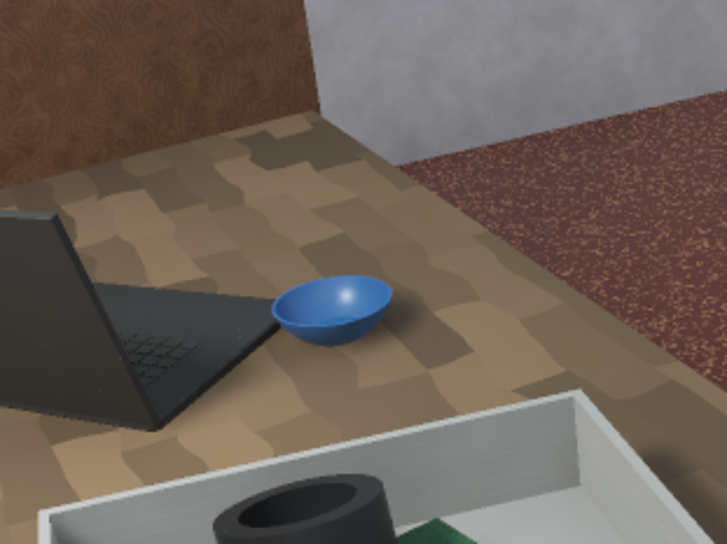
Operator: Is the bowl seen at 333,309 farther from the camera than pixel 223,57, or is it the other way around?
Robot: pixel 223,57
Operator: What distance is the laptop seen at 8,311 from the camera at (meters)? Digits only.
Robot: 1.11
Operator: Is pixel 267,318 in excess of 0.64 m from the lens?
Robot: yes
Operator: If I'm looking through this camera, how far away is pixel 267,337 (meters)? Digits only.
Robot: 1.28
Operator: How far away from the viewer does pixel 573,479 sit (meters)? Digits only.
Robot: 0.98
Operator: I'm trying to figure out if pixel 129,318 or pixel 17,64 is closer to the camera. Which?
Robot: pixel 129,318
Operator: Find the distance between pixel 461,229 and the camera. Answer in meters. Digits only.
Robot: 1.47
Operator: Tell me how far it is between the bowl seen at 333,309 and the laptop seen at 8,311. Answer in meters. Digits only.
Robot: 0.33
